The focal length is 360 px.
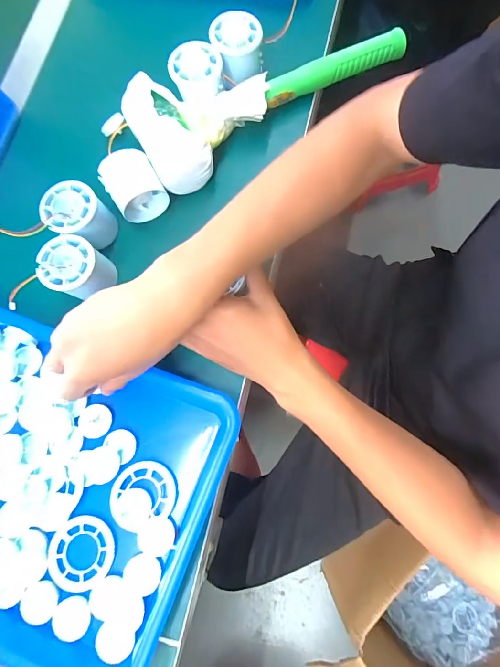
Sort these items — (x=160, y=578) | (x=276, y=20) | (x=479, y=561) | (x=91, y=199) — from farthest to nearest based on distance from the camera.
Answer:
1. (x=276, y=20)
2. (x=91, y=199)
3. (x=160, y=578)
4. (x=479, y=561)

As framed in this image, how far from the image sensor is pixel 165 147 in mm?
367

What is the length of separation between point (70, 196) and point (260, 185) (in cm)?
20.7

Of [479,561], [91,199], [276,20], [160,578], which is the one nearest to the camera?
[479,561]

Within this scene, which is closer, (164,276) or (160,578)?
(164,276)

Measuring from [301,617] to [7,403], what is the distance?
99.4cm

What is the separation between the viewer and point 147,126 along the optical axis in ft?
1.221

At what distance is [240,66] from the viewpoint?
0.387m

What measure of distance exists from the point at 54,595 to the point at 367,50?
0.632m

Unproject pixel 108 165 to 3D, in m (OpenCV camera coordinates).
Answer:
(-0.140, -0.172, 0.368)

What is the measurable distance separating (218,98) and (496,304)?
349 millimetres

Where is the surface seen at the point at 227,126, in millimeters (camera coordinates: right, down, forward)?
(-23, -230, 384)

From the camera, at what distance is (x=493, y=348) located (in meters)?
0.282

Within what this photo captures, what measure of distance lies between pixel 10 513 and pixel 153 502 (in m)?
0.128

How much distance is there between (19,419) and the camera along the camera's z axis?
374 mm

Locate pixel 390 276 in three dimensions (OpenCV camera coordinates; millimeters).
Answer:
(228, -93, 542)

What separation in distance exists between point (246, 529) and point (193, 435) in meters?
0.357

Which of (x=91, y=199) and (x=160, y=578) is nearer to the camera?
(x=160, y=578)

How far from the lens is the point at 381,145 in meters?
0.265

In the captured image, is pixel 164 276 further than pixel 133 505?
No

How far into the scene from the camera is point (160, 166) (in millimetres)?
375

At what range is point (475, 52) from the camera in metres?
0.201

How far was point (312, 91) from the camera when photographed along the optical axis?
397 mm
